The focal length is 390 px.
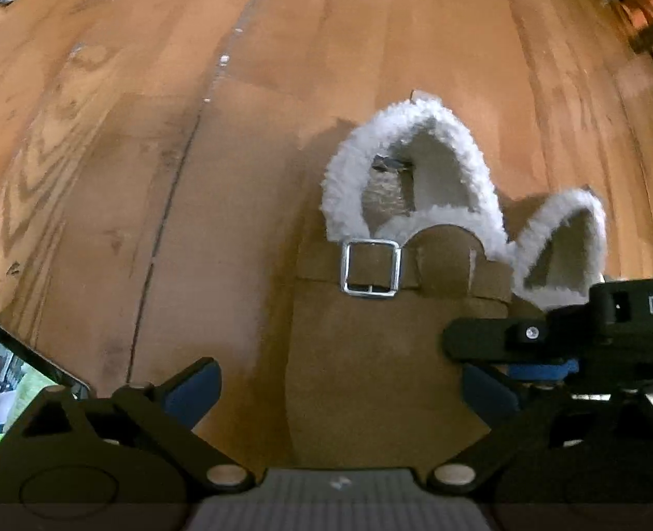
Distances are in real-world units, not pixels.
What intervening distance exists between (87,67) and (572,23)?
79.3cm

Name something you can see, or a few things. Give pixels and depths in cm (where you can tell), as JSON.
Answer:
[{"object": "wooden floor", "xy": [137, 123], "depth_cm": 23.2}, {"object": "tan fleece-lined clog", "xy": [377, 314]}]

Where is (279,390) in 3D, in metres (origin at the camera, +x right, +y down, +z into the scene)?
(-0.028, 0.075, 0.224)

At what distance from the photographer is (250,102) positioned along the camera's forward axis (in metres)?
0.263

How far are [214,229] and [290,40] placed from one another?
0.180 m

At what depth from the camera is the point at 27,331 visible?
18.2 cm

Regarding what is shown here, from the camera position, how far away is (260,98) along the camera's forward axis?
266mm

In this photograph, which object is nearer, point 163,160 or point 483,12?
point 163,160

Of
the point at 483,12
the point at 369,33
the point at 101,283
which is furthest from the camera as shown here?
the point at 483,12

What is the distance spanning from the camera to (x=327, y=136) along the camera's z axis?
0.905 ft

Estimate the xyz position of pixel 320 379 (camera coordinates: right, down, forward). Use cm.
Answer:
(-0.3, 5.7, 18.8)

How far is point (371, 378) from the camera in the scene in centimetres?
18.4

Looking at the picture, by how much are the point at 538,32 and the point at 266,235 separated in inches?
21.11

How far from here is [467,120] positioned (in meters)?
0.330

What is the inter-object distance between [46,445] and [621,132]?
72.3cm

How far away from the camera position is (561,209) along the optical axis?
0.678 feet

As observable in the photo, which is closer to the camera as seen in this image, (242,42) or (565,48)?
(242,42)

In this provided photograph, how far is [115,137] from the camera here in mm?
225
